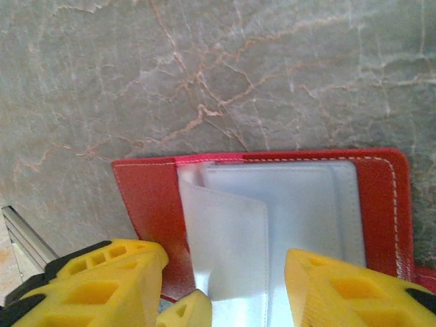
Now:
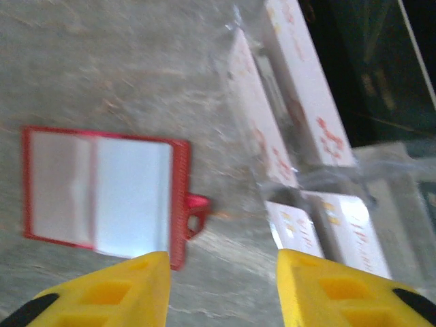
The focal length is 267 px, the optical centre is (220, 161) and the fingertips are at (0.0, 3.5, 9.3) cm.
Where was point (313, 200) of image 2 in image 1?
out of view
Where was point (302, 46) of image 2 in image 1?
out of view
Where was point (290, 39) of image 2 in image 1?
out of view
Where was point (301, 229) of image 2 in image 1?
out of view
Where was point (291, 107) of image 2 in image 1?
out of view
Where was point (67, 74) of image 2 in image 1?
[143, 73]
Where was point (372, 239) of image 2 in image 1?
out of view
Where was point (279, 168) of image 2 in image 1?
out of view
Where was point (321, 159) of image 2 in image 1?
out of view
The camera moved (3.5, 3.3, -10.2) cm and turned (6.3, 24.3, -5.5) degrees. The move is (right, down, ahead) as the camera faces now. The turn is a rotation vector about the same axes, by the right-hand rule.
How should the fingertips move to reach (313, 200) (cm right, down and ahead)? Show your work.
In image 1: out of view, so can't triangulate
Depth ~ 14.5 cm
Right of the camera = (x - centre x) * depth / focal length = (313 - 220) * 14.5 / 267 = 5.1 cm
Down from the camera = (y - centre y) * depth / focal length = (200 - 161) * 14.5 / 267 = 2.1 cm
From the fingertips = (right, down, depth) - fingertips = (5.1, 2.1, 14.5) - (0.0, 3.5, 9.3) = (5.1, -1.4, 5.2) cm
If I closed now, would that point be between the fingertips? no
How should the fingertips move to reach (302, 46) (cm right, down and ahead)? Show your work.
In image 1: out of view, so can't triangulate
Depth ~ 11.0 cm
Right of the camera = (x - centre x) * depth / focal length = (302 - 220) * 11.0 / 267 = 3.4 cm
Down from the camera = (y - centre y) * depth / focal length = (46 - 161) * 11.0 / 267 = -4.7 cm
From the fingertips = (right, down, depth) - fingertips = (3.4, -4.7, 11.0) - (0.0, 3.5, 9.3) = (3.4, -8.2, 1.7) cm
If I closed now, would that point be between the fingertips? no
